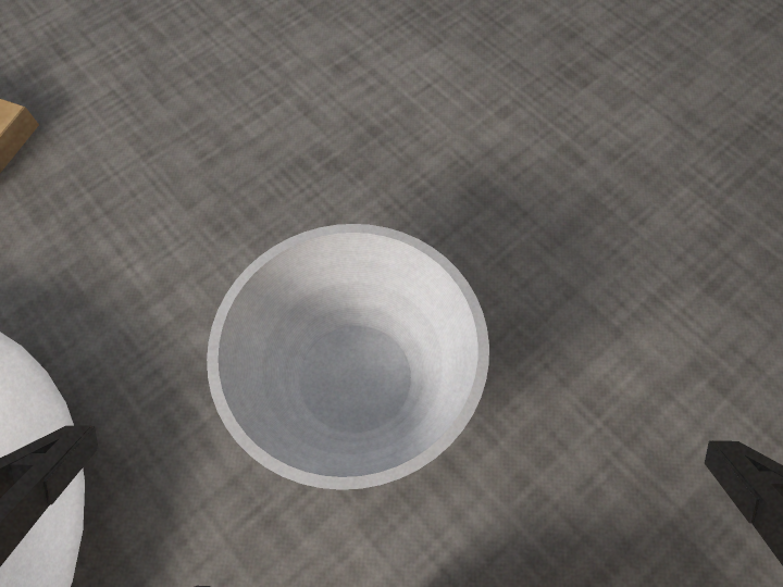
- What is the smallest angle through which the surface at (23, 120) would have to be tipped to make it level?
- About 89 degrees
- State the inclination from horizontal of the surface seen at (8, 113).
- About 1 degree
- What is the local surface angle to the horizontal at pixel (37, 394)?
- About 26 degrees
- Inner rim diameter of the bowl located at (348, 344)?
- About 3 in
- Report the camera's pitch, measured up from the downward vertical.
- About 26 degrees
